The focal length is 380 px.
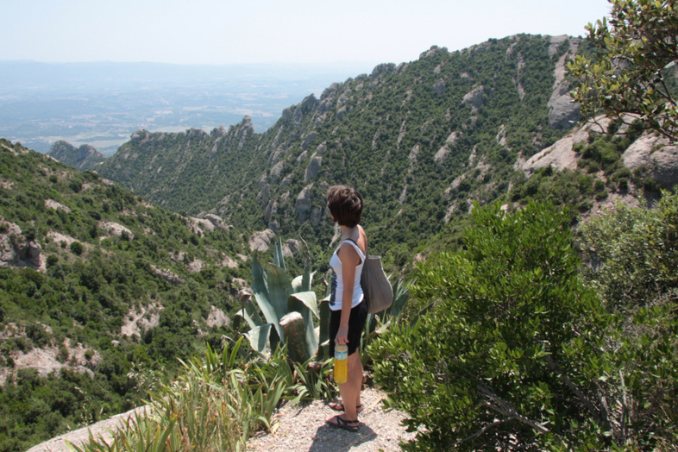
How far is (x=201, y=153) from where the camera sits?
78033 mm

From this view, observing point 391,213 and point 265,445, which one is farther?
point 391,213

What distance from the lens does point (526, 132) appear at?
128 ft

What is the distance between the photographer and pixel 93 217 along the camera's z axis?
31689 mm

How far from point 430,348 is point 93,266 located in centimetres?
2948

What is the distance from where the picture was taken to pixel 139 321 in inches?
999

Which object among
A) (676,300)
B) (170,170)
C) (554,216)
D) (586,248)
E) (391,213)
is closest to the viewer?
(554,216)

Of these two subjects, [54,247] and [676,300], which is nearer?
[676,300]

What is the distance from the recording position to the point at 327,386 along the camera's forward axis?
3326 millimetres

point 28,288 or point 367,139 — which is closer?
point 28,288

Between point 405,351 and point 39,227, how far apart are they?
30.8 meters

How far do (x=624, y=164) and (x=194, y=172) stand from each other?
226 feet

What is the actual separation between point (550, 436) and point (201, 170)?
78216 mm

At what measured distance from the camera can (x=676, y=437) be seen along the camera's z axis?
141 centimetres

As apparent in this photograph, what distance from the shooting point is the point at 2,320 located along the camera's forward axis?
1876 centimetres

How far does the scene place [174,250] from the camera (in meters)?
34.6

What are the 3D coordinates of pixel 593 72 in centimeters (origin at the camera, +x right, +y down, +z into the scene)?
(218, -132, 323)

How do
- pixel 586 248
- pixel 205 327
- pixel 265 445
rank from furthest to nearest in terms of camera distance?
pixel 205 327
pixel 586 248
pixel 265 445

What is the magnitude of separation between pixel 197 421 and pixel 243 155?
7537 cm

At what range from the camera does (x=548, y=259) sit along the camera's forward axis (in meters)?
2.08

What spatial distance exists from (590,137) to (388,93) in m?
39.6

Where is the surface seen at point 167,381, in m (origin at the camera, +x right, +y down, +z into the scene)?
(-1.46, 1.33, 3.32)

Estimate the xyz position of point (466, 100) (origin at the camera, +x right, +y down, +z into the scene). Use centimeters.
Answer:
(1667, -1647, 4941)
